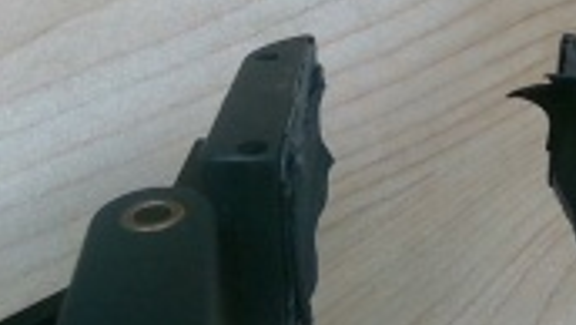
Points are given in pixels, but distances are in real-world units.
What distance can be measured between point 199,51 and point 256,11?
0.053 feet

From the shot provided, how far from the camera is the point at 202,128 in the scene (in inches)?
6.30

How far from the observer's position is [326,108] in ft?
0.532

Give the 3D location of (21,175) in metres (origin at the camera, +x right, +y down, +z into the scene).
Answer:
(-0.053, 0.002, 0.156)

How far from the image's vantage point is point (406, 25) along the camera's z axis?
16.8 centimetres

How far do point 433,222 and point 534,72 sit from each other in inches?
1.77

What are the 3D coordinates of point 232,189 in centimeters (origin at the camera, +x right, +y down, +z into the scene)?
(-0.6, 0.3, 8.1)

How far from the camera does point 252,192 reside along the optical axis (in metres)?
0.081

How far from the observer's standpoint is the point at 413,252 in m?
0.154

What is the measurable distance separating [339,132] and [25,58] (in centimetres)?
6.9

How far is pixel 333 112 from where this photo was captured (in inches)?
6.38

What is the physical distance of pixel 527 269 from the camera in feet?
0.504

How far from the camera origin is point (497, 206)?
15.7cm

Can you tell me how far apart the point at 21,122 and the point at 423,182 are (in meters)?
0.086

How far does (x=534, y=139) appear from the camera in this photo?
0.161 m

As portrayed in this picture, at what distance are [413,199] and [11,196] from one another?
0.270ft

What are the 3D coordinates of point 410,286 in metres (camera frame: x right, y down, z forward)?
(0.026, 0.026, 0.152)
